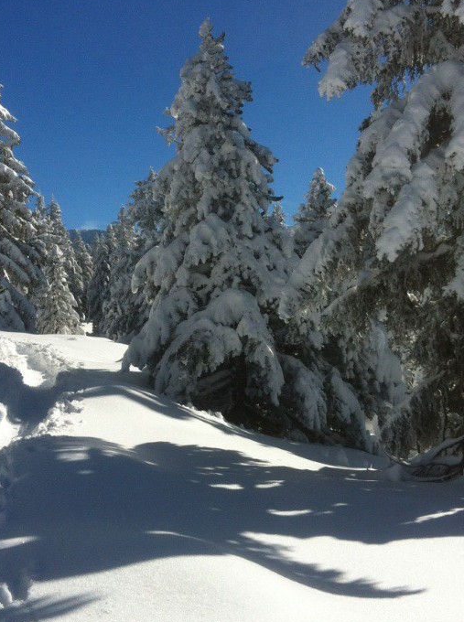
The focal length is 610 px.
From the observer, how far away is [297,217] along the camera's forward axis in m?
25.3

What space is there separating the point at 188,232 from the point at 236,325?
281 cm

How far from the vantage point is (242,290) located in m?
14.4

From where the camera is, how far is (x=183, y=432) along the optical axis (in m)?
10.8

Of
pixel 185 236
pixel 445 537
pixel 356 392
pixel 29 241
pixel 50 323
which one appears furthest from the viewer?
pixel 50 323

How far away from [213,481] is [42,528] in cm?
275

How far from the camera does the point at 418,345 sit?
32.3 ft

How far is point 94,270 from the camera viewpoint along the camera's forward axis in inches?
2413

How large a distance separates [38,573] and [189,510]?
2.07 m

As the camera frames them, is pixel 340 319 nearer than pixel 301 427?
Yes

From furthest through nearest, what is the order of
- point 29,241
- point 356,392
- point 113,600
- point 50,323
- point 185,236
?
point 50,323
point 29,241
point 356,392
point 185,236
point 113,600

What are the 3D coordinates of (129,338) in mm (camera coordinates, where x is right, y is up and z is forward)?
(-4721, -1277, 28036)

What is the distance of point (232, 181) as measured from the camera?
591 inches

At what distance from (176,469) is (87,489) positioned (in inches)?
69.6

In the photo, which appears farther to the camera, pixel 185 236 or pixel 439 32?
pixel 185 236

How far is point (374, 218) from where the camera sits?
24.8ft

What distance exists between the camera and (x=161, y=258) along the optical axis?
49.6 feet

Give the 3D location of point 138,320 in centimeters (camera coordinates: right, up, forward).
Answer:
(-366, -37, 2387)

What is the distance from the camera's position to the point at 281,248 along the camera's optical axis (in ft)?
51.9

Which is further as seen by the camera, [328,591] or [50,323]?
[50,323]

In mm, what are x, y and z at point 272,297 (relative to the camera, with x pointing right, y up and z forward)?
(951, 318, 14378)

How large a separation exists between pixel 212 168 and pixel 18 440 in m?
8.25

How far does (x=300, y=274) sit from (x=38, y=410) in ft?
22.6
